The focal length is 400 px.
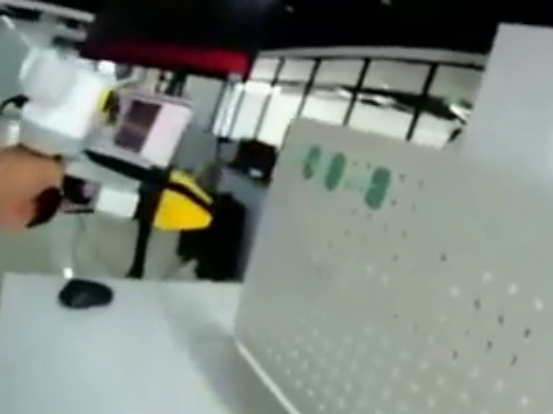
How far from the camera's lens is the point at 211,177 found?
3360 millimetres

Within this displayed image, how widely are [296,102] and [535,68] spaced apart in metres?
3.326

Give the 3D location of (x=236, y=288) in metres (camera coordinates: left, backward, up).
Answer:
(0.091, -0.857, -0.175)

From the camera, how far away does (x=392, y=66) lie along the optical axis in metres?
4.421

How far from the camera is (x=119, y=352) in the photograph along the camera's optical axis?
514mm

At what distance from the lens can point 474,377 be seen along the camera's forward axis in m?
0.281

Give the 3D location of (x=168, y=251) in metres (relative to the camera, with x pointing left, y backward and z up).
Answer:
(0.909, -3.230, -0.343)

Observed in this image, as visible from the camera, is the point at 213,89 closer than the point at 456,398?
No

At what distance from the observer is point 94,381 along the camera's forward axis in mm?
436

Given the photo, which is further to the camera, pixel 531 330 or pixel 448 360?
pixel 448 360

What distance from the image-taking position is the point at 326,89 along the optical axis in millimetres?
5081

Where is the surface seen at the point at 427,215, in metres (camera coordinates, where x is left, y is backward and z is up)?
(-0.140, -0.351, -0.007)

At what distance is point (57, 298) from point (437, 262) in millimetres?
591

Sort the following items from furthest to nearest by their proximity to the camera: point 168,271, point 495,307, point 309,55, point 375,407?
point 309,55 → point 168,271 → point 375,407 → point 495,307

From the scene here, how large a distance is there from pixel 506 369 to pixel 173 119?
2.927 feet

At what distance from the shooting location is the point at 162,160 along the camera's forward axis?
36.71 inches

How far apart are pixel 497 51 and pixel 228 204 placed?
2346mm

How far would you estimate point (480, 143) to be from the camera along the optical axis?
2596 mm

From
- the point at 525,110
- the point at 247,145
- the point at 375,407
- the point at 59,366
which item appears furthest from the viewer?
the point at 247,145

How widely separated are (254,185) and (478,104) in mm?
1764

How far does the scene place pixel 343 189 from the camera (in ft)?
1.504

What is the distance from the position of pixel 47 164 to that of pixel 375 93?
185.12 inches

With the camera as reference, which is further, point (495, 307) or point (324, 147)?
point (324, 147)
